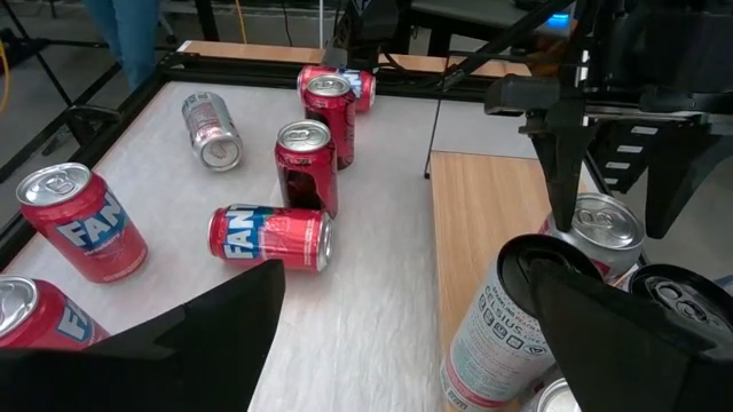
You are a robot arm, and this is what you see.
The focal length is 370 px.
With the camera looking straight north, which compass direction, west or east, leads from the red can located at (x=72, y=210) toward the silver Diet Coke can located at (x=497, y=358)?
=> East.
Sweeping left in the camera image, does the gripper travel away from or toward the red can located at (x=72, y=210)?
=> Toward.
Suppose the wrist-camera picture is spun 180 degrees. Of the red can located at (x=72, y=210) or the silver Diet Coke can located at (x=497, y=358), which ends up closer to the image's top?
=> The silver Diet Coke can.
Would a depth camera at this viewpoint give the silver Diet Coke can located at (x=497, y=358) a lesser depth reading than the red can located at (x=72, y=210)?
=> Yes.
